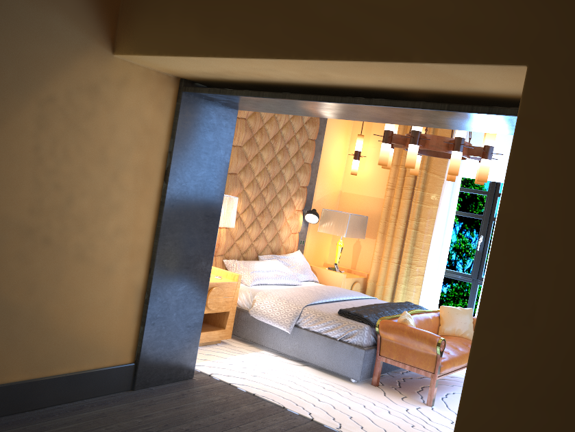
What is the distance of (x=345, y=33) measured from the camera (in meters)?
2.79

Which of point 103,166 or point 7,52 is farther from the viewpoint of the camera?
point 103,166

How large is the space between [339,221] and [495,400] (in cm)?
531

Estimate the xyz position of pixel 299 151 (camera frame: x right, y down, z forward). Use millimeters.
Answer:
(141, -776, 7333)

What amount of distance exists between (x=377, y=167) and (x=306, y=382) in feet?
12.3

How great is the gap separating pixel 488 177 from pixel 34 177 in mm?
5514

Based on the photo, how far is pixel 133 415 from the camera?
3851mm

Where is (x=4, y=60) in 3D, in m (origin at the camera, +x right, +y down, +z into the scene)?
(-1.47, -0.81, 3.25)

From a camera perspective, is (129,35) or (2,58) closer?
(2,58)

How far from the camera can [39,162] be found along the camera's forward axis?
11.4 ft

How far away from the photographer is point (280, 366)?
5.43m

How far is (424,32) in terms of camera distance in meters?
2.56

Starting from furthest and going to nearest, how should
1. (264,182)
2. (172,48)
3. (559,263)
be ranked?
1. (264,182)
2. (172,48)
3. (559,263)

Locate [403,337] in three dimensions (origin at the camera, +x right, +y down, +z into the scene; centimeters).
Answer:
(99, 103, 513)

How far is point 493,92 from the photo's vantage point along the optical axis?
284 cm

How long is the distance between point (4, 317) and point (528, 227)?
2.83 metres

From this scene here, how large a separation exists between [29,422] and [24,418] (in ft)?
0.21

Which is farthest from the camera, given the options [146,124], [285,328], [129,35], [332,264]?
[332,264]

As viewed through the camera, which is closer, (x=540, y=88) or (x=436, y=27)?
(x=540, y=88)

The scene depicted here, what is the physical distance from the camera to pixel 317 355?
5.49 meters

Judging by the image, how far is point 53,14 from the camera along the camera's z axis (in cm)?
342

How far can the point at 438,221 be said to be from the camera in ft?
24.0

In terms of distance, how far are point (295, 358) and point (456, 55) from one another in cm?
393
